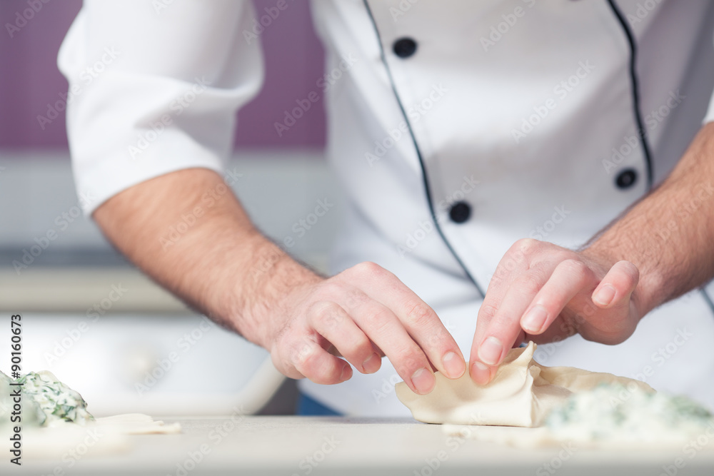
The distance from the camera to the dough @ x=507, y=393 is 67.0 cm.
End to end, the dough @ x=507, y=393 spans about 15.5 cm.
